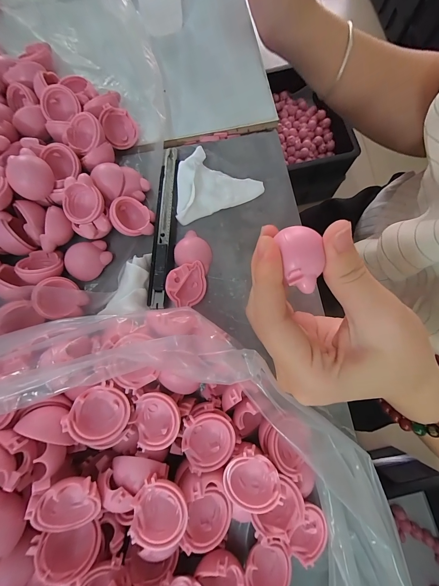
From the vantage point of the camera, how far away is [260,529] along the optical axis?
141 mm

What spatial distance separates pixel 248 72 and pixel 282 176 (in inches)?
4.41

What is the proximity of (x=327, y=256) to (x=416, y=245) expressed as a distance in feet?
0.392

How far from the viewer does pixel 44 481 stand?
12.9cm

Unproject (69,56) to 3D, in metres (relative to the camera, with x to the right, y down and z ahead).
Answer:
(-0.138, -0.218, 0.243)

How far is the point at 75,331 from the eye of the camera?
0.161m

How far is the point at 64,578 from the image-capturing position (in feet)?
0.417

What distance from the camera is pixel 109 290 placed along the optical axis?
0.200m

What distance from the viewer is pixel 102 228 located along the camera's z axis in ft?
0.628

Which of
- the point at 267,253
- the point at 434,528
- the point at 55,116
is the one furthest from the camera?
the point at 434,528

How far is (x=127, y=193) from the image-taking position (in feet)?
0.671

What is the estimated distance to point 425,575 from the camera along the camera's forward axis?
26.37 inches

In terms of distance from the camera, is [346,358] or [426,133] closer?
[346,358]

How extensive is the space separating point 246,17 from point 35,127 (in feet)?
0.728

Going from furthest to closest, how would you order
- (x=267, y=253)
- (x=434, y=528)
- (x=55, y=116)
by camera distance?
(x=434, y=528), (x=55, y=116), (x=267, y=253)

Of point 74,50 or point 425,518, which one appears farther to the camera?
point 425,518

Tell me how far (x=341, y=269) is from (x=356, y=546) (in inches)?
5.74

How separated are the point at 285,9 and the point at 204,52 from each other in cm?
7.9

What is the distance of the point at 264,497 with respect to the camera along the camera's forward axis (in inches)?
5.51

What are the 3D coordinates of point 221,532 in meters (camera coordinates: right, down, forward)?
(0.001, 0.134, 0.147)

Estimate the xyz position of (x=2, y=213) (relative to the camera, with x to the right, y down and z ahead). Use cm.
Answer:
(-15.4, -5.6, 18.7)

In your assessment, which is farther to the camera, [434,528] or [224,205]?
[434,528]

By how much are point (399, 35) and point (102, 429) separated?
180.9 cm
